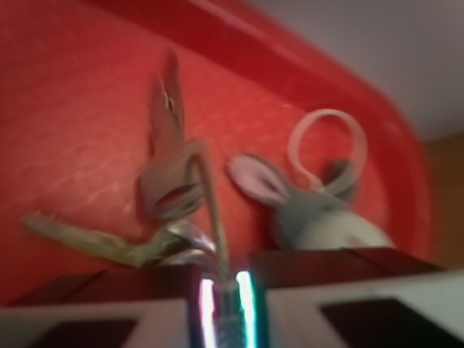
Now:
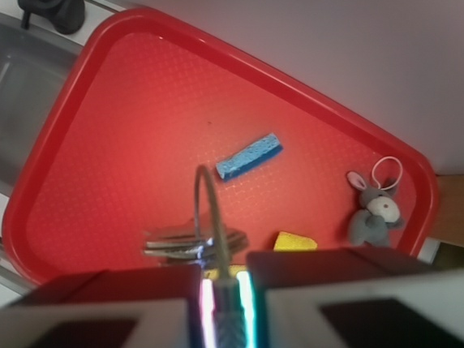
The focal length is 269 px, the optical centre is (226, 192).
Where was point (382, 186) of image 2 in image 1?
[322, 183]
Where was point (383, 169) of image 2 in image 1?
[313, 142]
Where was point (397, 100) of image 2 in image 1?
out of view
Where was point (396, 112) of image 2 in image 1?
out of view
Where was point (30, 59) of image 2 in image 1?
out of view
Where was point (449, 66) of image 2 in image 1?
out of view
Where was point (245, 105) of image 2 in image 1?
out of view
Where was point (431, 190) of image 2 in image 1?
[419, 177]
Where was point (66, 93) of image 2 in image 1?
out of view
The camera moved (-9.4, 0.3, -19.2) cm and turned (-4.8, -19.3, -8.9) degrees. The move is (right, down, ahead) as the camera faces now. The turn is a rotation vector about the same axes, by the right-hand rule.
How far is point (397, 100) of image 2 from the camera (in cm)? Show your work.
In image 1: out of view, so can't triangulate
Depth ≈ 22.7 cm
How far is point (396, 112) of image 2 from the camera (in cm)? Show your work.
In image 1: out of view, so can't triangulate
Depth ≈ 24.1 cm
